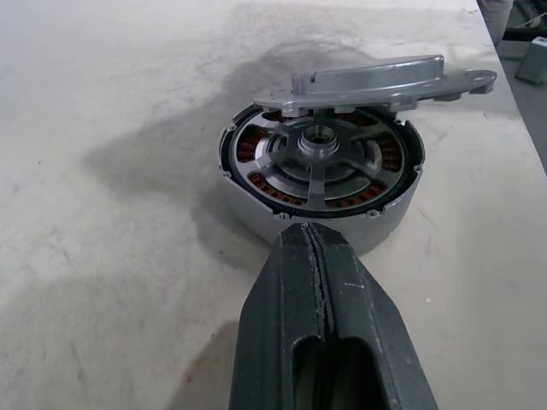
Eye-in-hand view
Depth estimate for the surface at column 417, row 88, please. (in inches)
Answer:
4.6
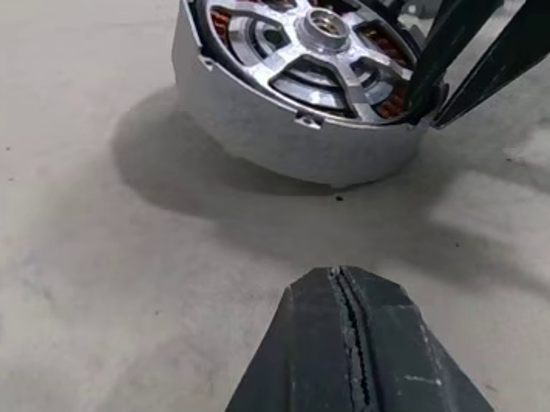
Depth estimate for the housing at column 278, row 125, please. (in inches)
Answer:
7.0
